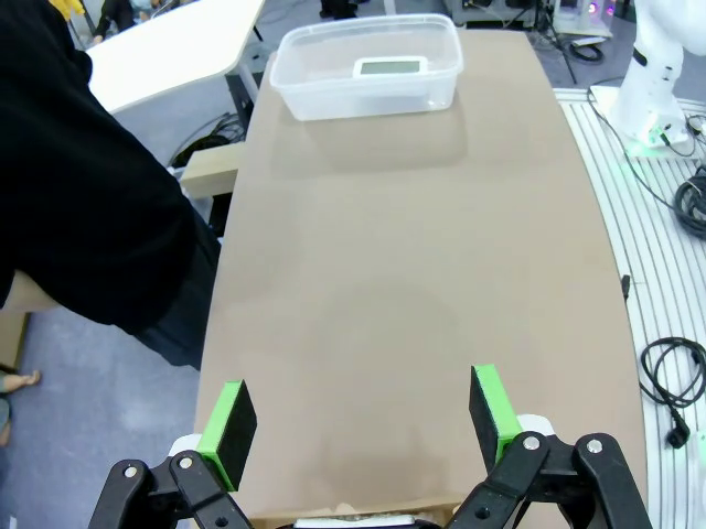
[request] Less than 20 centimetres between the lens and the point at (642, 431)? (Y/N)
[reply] N
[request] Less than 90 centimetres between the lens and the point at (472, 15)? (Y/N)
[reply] N
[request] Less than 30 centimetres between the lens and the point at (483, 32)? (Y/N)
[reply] N
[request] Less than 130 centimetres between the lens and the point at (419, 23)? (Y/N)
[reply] Y
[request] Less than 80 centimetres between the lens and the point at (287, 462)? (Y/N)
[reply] Y
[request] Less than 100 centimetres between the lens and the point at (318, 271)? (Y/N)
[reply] Y
